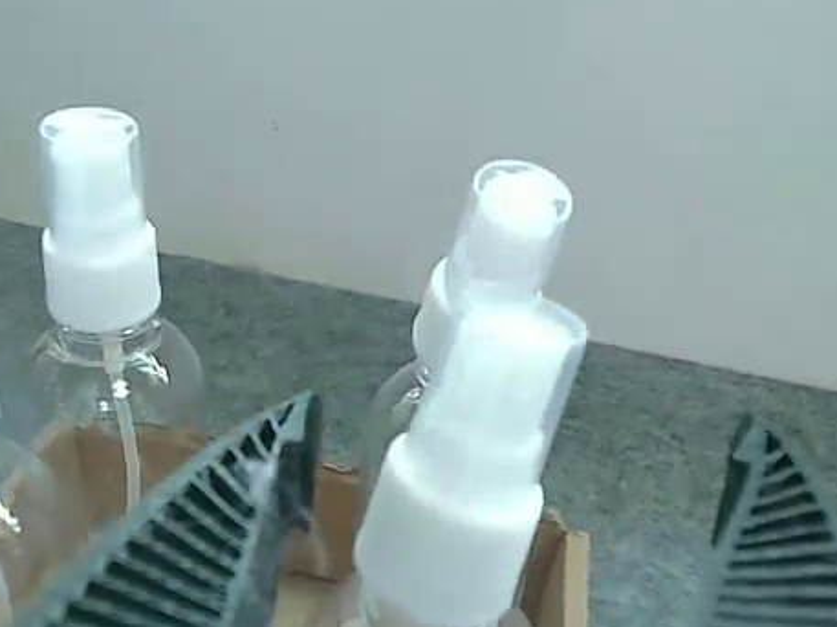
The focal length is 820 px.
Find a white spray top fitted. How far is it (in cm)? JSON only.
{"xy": [97, 237], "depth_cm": 15.9}
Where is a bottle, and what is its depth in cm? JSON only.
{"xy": [114, 367], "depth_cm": 17.6}
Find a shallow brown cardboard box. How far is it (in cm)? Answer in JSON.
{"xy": [561, 613], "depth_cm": 19.6}
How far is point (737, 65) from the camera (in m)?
0.31
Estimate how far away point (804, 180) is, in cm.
31.9
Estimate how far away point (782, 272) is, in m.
0.34
